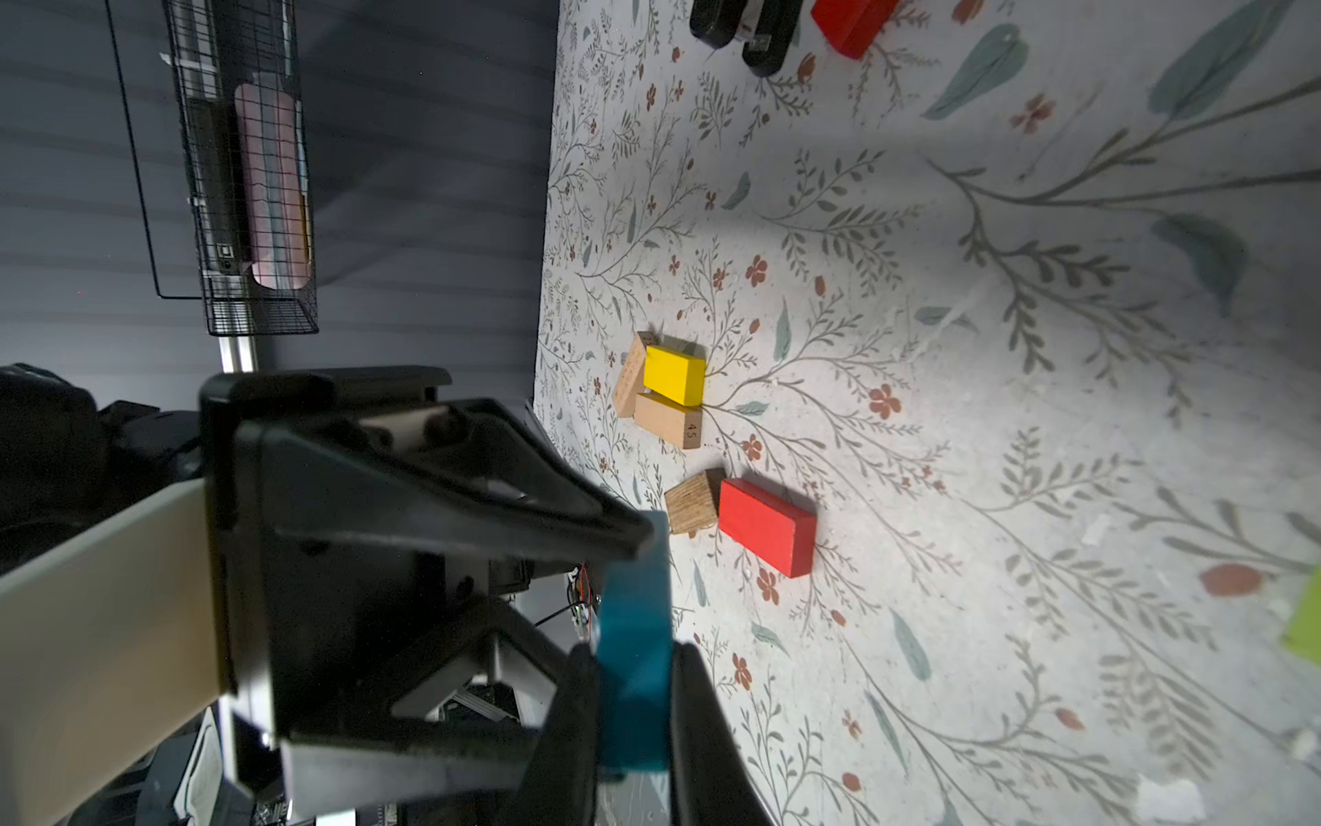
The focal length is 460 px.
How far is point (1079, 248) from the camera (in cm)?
13.9
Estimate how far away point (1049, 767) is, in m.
0.151
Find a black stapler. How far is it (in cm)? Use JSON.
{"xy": [772, 42], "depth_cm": 23.8}
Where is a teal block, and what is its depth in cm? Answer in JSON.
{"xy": [636, 643], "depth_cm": 8.4}
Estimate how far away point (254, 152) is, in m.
0.406
